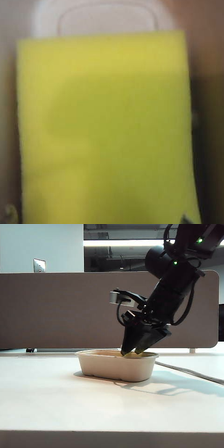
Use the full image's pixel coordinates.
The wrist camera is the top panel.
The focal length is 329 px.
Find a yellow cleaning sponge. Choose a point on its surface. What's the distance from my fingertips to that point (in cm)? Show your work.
Where the fingertips would meet: at (96, 221), depth ≈ 9.6 cm
Yellow cleaning sponge: at (105, 138), depth ≈ 12.0 cm
Forward = object depth − fingertip depth = 12.0 − 9.6 = 2.4 cm
Right of the fingertips ≈ 0.1 cm
Down from the fingertips ≈ -2.1 cm
Total distance = √(forward² + right² + down²) = √(2.4² + 0.1² + (-2.1)²) = 3.2 cm
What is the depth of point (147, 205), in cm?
11.5
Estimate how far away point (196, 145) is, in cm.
13.9
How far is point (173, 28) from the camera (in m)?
0.152
